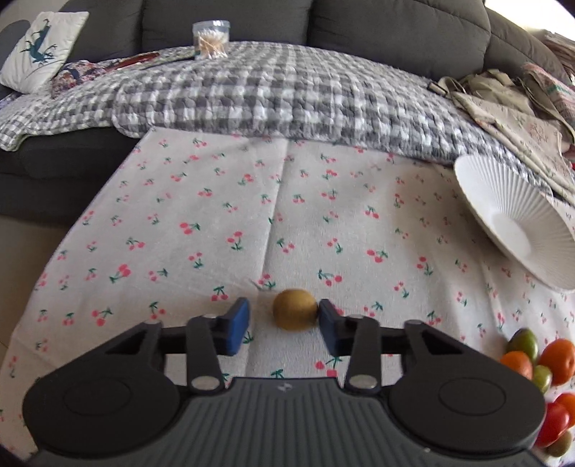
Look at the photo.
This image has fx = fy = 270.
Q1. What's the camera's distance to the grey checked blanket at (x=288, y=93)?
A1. It's about 30.3 centimetres away.

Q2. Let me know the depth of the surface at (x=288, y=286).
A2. Approximately 18.3 centimetres.

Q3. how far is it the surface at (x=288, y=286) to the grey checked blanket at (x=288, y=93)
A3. About 24.9 centimetres.

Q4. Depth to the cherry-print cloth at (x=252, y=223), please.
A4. I'd estimate 21.9 centimetres.

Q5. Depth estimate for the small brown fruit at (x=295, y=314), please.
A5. It's roughly 15.1 centimetres from the lens.

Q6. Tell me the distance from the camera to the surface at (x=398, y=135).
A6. 30.1 centimetres from the camera.

